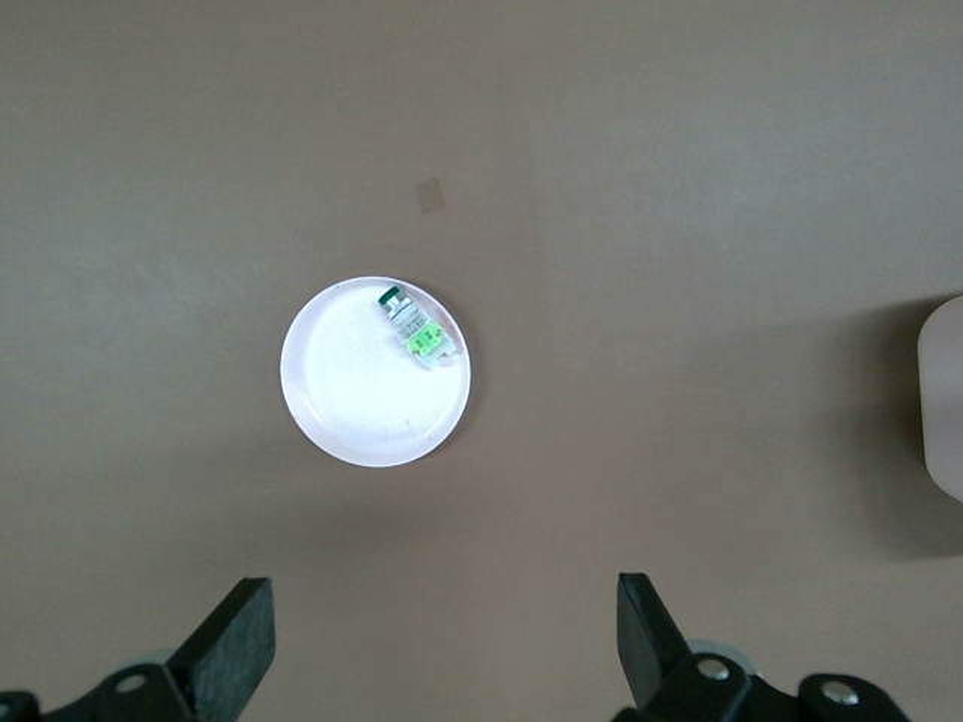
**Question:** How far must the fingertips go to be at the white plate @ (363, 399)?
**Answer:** 0.433 meters.

